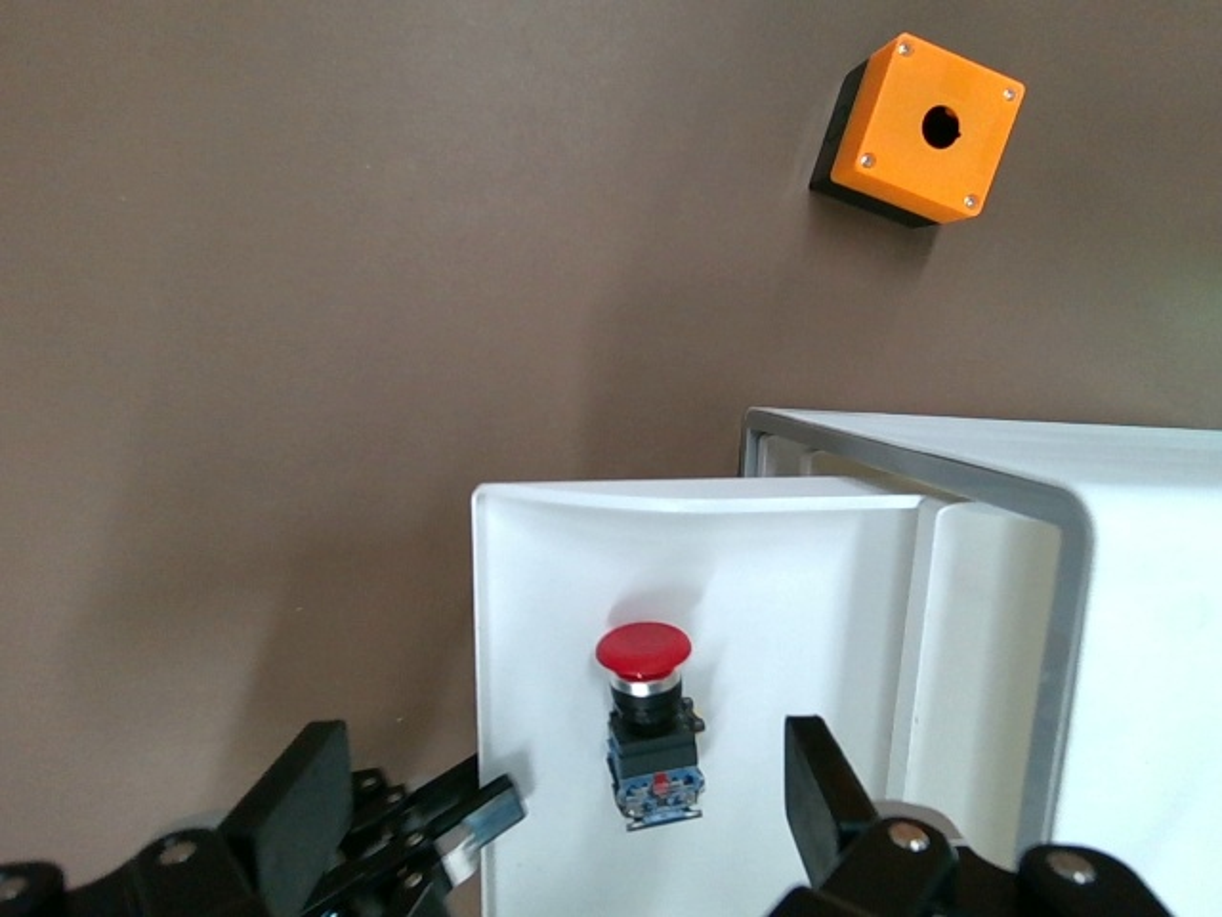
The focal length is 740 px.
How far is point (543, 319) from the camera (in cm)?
42.9
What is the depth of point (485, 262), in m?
0.42
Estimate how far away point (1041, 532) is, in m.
0.21
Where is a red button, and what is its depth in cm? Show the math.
Location: (642, 650)
Edge pixels: (596, 656), (689, 647)
Size in pixels = sqrt((689 - 596)**2 + (656 - 647)**2) = 93 px
True size ~ 3.6 cm
Depth = focal length * true size / size in pixels = 740 * 3.6 / 93 = 28.6 cm
